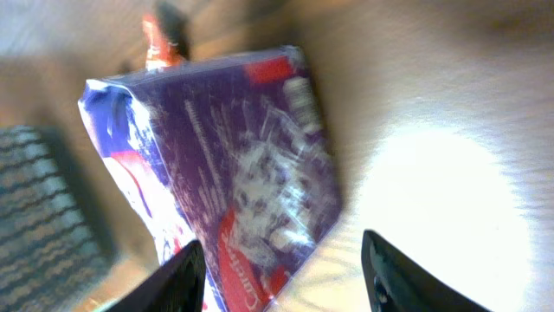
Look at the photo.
**what depth is the spot at column 384, row 216 at**
18.6 centimeters, roughly.

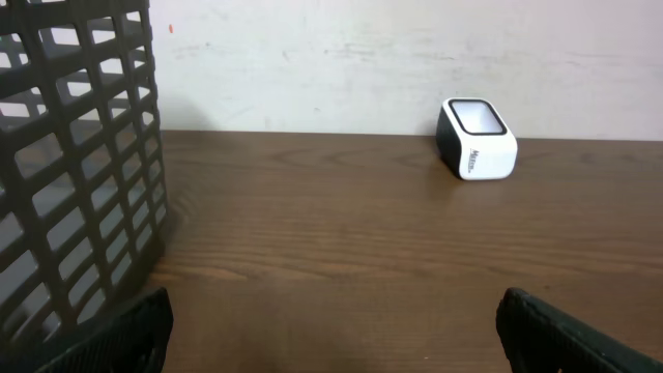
**what depth is the spot at column 257, row 228 at**
38.1 centimeters, roughly.

